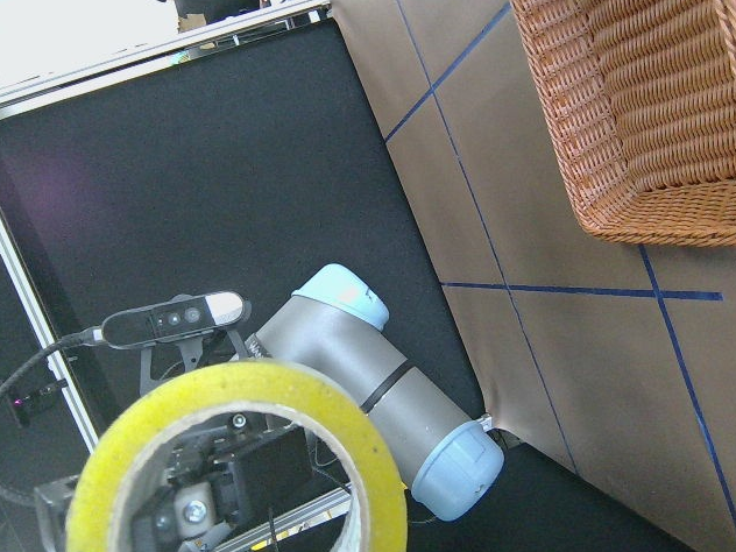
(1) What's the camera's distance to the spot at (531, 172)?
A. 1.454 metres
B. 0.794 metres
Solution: B
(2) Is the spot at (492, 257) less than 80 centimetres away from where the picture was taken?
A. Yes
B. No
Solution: B
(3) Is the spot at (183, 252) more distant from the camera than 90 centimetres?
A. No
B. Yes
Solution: B
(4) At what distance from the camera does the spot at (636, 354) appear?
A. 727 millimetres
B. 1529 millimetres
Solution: A
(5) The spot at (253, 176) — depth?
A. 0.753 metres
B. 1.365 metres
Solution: B
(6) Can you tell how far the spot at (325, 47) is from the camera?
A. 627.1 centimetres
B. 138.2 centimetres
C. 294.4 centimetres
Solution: B
